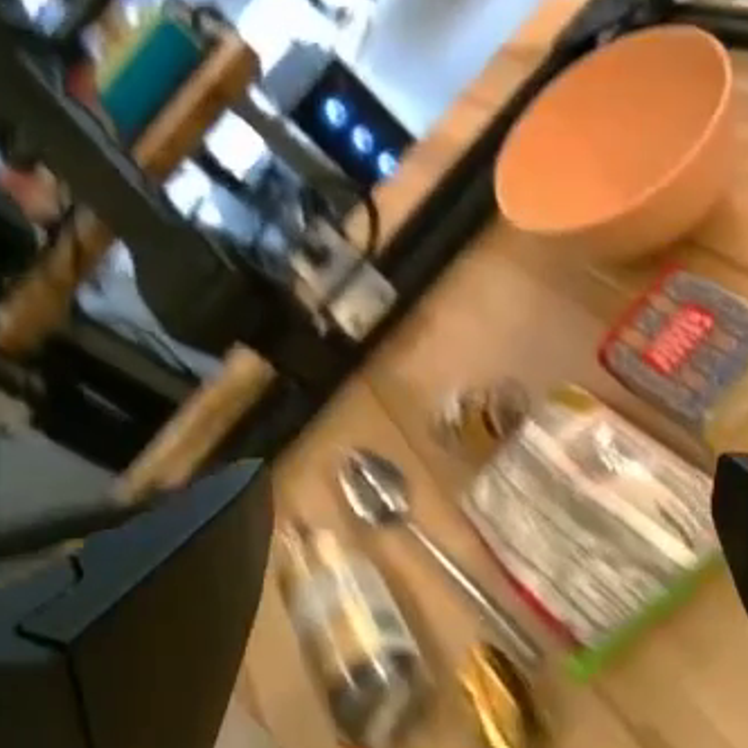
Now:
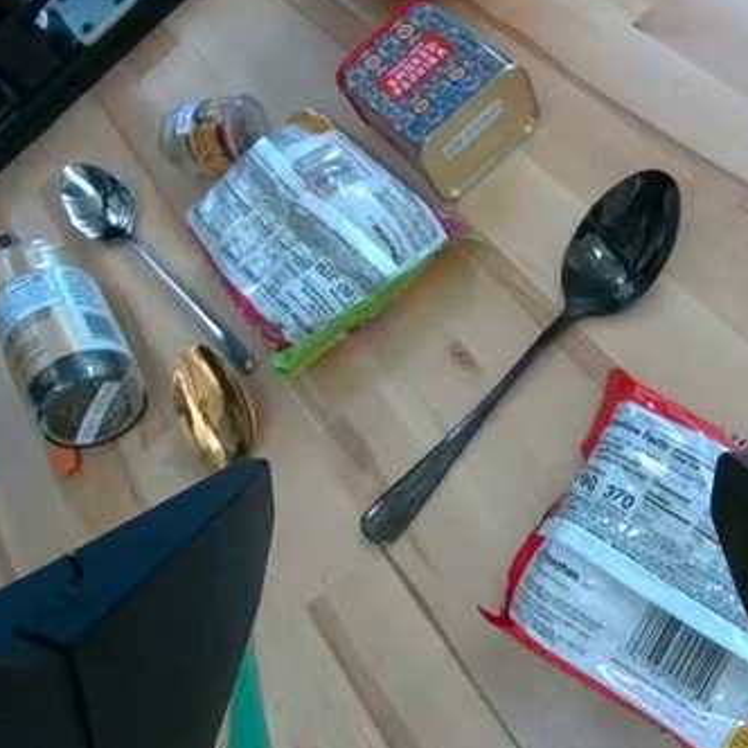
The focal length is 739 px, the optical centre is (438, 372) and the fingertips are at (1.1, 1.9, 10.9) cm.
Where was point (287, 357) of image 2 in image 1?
[583, 661]
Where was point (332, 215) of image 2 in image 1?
[613, 500]
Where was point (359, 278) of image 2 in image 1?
[653, 569]
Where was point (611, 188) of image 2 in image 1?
out of view
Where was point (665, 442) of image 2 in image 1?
out of view
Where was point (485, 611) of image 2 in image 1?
out of view
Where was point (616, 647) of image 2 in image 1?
out of view
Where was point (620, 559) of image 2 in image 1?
out of view
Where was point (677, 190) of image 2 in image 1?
out of view
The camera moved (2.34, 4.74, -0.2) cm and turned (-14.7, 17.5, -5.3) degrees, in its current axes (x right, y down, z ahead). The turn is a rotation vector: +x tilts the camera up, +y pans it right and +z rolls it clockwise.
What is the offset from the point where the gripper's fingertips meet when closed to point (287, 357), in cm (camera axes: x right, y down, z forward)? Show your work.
Same point in image 1: (583, 661)
Lens distortion: small
Corrected for the turn = (583, 661) rotated by (14.7, -17.5, 5.3) degrees = (335, 457)
Shift in y = 457 - 357 = 100 px
Pixels from centre = 457 - 372 = 85 px
Depth = (focal length * move down - pixels from centre * move ahead) / shift = (739 * 4.74 - 85 * (-0.2)) / 100 = (3502.86 - (-17)) / 100 = 3519.86 / 100 = 35.2 cm
Right of the camera = (x - centre x) * depth / focal length = (287 - 438) * 35.2 / 739 = -7.2 cm
Down from the camera = (y - centre y) * depth / focal length = (357 - 372) * 35.2 / 739 = -0.7 cm
Offset = (right, down, depth) - fingertips = (-7.2, -0.7, 35.2) - (1.1, 1.9, 10.9) = (-8.3, -2.6, 24.3) cm
Between the fingers? no
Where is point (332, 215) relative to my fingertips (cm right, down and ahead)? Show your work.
Same point in image 1: (613, 500)
Lens distortion: small
Corrected for the turn = (613, 500) rotated by (14.7, -17.5, 5.3) degrees = (379, 312)
Shift in y = 312 - 215 = 97 px
Pixels from centre = 312 - 372 = -60 px
Depth = (focal length * move down - pixels from centre * move ahead) / shift = (739 * 4.74 - (-60) * (-0.2)) / 97 = (3502.86 - 12) / 97 = 3490.86 / 97 = 36.0 cm
Right of the camera = (x - centre x) * depth / focal length = (332 - 438) * 36.0 / 739 = -5.2 cm
Down from the camera = (y - centre y) * depth / focal length = (215 - 372) * 36.0 / 739 = -7.6 cm
Offset = (right, down, depth) - fingertips = (-5.2, -7.6, 36.0) - (1.1, 1.9, 10.9) = (-6.3, -9.5, 25.1) cm
Between the fingers? no
